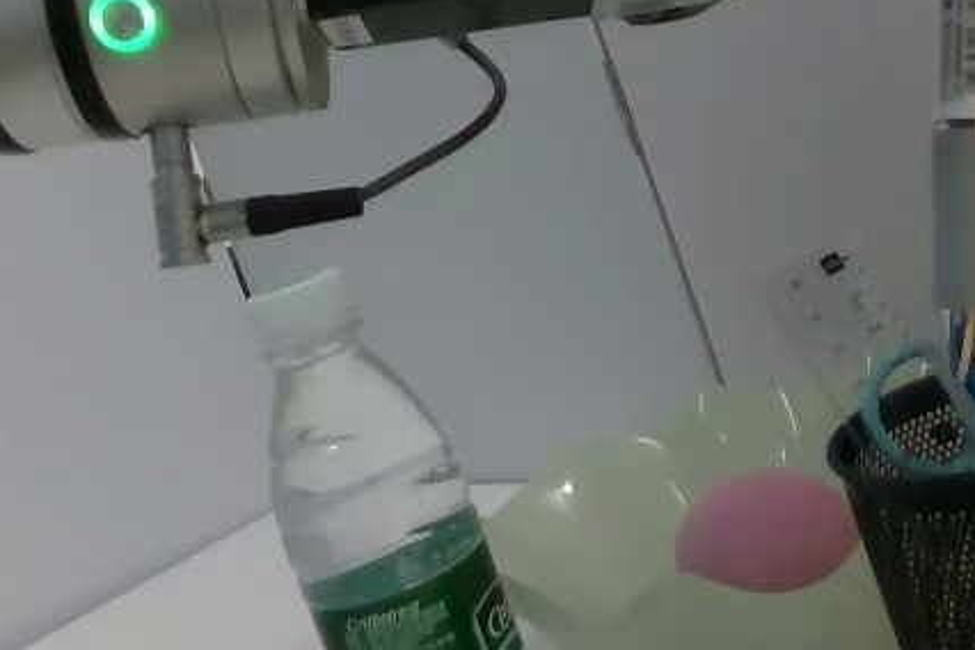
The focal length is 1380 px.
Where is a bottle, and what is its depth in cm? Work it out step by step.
Pixel: (374, 509)
Edge pixels: (294, 565), (470, 502)
Span in pixels = sqrt((470 - 294)^2 + (565 - 502)^2) = 187 px
Real span ≈ 5.7 cm
Depth = focal length * real span / span in pixels = 1380 * 5.7 / 187 = 42.1 cm
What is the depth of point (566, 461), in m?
0.59
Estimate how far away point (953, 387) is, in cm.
35.1
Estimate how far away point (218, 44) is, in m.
0.30
